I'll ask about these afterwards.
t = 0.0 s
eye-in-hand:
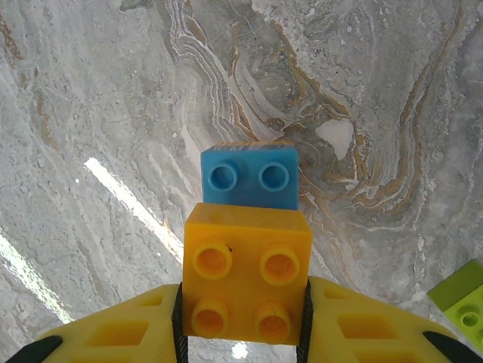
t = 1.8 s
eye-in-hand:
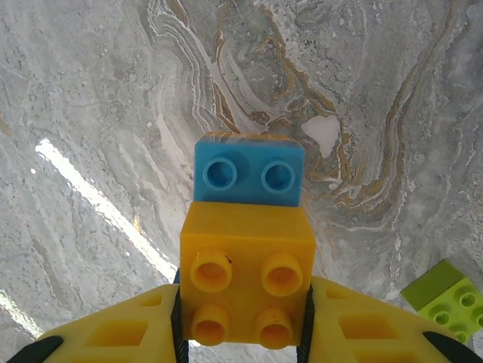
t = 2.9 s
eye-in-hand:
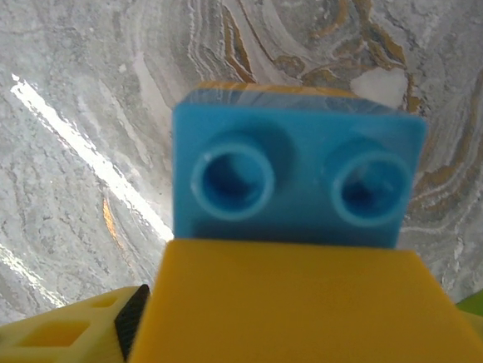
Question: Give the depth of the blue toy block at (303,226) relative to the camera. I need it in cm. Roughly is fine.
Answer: Around 7 cm.

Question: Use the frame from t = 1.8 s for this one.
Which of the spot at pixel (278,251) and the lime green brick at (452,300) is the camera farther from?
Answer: It's the lime green brick at (452,300).

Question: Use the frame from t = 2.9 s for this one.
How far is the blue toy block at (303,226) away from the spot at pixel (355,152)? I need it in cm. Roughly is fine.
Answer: They're about 2 cm apart.

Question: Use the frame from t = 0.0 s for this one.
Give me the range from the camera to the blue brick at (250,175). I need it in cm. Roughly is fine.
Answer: Looks like 10 cm.

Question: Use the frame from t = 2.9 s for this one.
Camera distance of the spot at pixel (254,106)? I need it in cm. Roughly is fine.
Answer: It's roughly 6 cm from the lens.

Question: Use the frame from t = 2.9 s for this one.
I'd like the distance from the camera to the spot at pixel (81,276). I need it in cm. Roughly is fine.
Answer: 14 cm.

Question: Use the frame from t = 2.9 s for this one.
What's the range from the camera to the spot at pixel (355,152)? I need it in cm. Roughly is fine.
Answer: Roughly 6 cm from the viewpoint.

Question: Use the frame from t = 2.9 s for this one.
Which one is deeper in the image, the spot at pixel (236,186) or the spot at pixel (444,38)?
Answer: That would be the spot at pixel (444,38).

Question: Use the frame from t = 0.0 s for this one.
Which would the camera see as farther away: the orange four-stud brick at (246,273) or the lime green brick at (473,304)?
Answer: I think the lime green brick.

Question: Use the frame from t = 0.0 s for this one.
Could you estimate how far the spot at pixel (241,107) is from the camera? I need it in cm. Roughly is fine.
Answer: Maybe 18 cm.

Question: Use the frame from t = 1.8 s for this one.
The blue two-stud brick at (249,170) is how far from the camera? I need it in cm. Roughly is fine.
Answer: It's 9 cm away.

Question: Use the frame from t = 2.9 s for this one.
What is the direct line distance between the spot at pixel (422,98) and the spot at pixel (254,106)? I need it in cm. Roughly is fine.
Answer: Estimated: 8 cm.

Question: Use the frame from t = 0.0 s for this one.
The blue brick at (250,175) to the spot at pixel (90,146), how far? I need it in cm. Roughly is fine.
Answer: ~13 cm

